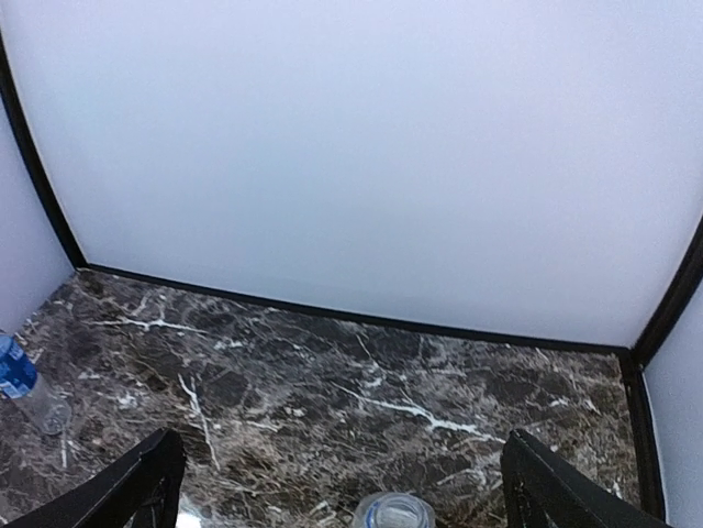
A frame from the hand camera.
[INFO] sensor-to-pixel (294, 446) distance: 42 cm
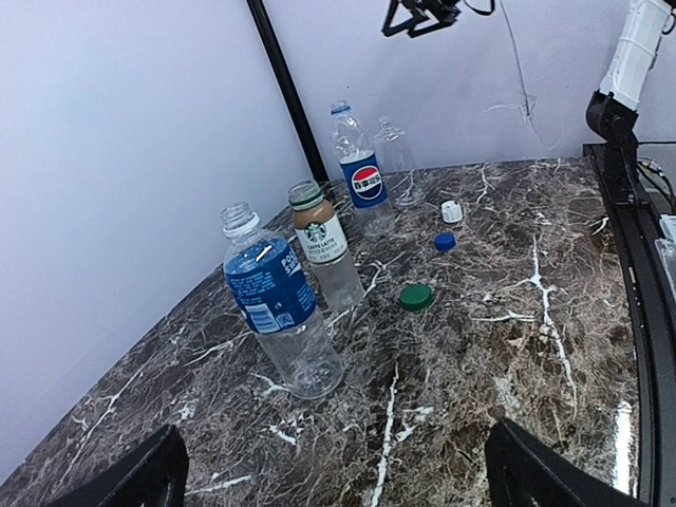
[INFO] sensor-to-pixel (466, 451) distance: 25 cm
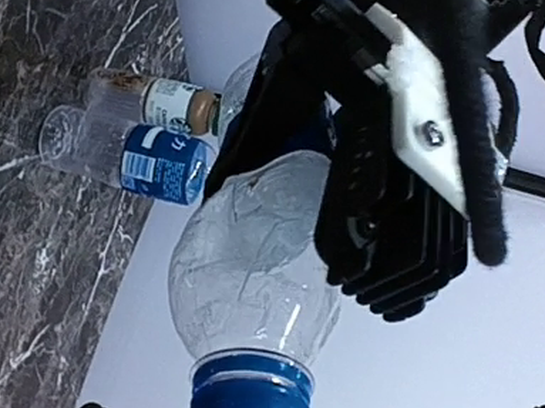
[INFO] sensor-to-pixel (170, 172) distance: 42 cm
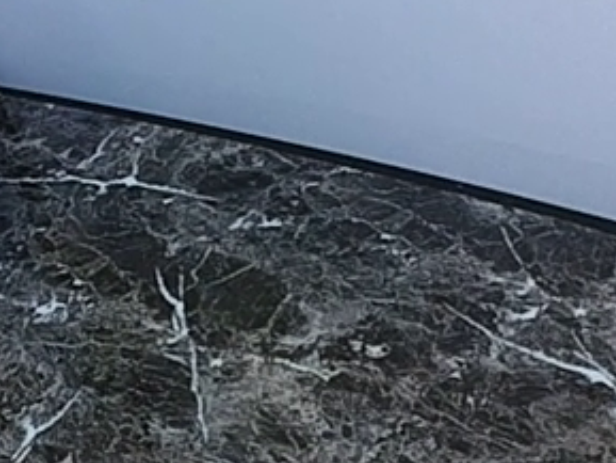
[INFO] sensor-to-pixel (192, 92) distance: 73 cm
